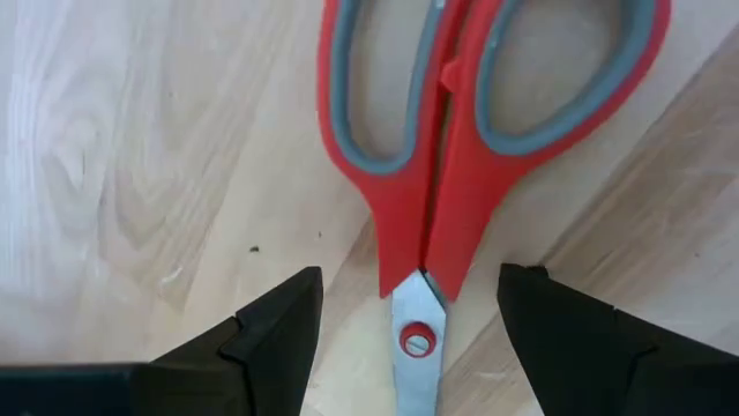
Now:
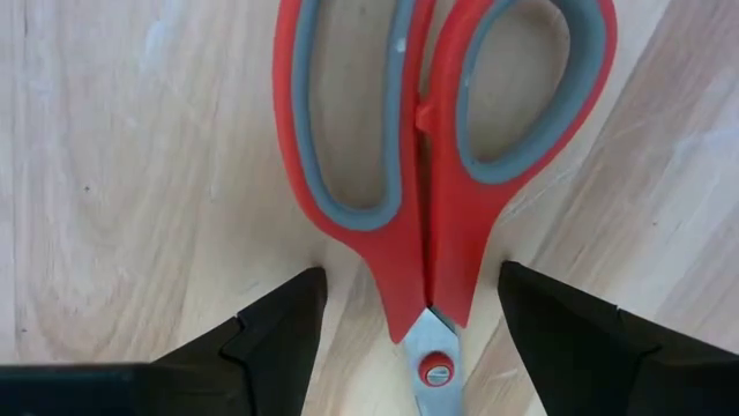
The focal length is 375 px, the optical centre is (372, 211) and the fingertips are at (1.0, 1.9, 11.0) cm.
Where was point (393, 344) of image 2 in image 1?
[380, 299]
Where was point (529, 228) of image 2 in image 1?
[544, 223]
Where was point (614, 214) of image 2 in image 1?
[650, 230]
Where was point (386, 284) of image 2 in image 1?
[385, 235]
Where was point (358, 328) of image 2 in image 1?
[356, 278]
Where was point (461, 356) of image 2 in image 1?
[446, 333]
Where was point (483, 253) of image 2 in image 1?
[485, 228]
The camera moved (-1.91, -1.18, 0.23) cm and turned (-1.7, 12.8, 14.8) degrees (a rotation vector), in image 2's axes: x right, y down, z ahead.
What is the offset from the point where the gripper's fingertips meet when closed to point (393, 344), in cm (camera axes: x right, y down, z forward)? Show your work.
Same point in image 1: (380, 299)
Lens distortion: small
Without the rotation = (380, 299) rotated by (1.7, -12.8, -14.8) degrees = (318, 294)
Parallax in x = 318 - 393 = -75 px
Pixels from centre = 318 - 372 = -54 px
Depth = (focal length * move right - pixels from centre * move ahead) / parallax = (375 * (-1.91) - (-54) * 0.23) / (-75) = (-716.25 - (-12.42)) / (-75) = -703.83 / (-75) = 9.4 cm
Right of the camera = (x - centre x) * depth / focal length = (393 - 372) * 9.4 / 375 = 0.5 cm
Down from the camera = (y - centre y) * depth / focal length = (344 - 211) * 9.4 / 375 = 3.3 cm
From the fingertips = (right, down, depth) - fingertips = (0.5, 3.3, 9.4) - (1.0, 1.9, 11.0) = (-0.5, 1.4, -1.6) cm
Between the fingers? yes
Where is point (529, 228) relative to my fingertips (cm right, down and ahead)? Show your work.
Same point in image 1: (544, 223)
Lens distortion: small
Without the rotation = (544, 223) rotated by (1.7, -12.8, -14.8) degrees = (448, 181)
Parallax in x = 448 - 529 = -81 px
Pixels from centre = 448 - 372 = 76 px
Depth = (focal length * move right - pixels from centre * move ahead) / parallax = (375 * (-1.91) - 76 * 0.23) / (-81) = (-716.25 - 17.48) / (-81) = -733.73 / (-81) = 9.1 cm
Right of the camera = (x - centre x) * depth / focal length = (529 - 372) * 9.1 / 375 = 3.8 cm
Down from the camera = (y - centre y) * depth / focal length = (228 - 211) * 9.1 / 375 = 0.4 cm
From the fingertips = (right, down, depth) - fingertips = (3.8, 0.4, 9.1) - (1.0, 1.9, 11.0) = (2.8, -1.5, -1.9) cm
Between the fingers? no
